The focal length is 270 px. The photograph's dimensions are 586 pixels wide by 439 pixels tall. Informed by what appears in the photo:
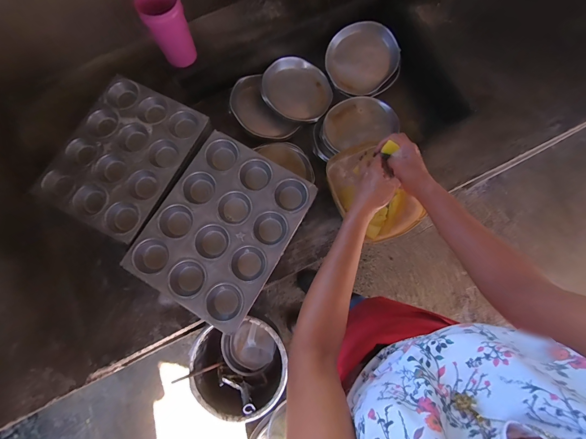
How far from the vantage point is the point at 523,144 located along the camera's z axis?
64.7 cm

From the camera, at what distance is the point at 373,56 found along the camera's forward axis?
31.01 inches

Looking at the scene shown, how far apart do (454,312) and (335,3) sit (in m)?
1.324

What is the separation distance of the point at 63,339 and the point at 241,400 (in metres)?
0.672

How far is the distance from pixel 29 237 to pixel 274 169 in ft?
1.655

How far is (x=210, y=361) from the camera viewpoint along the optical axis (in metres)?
1.029

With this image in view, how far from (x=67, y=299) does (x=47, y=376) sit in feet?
0.513

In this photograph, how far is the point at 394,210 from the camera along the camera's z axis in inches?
21.92

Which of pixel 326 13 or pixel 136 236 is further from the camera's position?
pixel 326 13

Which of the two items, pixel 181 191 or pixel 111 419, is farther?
pixel 111 419

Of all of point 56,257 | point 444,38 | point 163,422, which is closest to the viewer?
point 56,257

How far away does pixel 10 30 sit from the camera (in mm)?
588

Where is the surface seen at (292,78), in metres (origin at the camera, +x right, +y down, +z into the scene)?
(-0.002, -0.408, 0.786)

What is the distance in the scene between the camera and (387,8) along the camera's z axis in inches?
29.36

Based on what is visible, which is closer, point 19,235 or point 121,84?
point 19,235

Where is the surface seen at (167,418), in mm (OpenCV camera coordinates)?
(-565, 891, 1223)

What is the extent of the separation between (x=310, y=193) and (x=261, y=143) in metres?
0.270

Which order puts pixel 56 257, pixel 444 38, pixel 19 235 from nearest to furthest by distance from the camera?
1. pixel 19 235
2. pixel 56 257
3. pixel 444 38

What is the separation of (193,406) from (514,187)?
1.877 m

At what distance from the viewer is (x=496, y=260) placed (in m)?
0.390

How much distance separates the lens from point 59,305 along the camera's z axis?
21.34 inches

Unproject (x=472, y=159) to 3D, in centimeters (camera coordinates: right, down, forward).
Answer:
(42.6, -14.3, 64.8)

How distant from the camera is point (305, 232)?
0.612 m
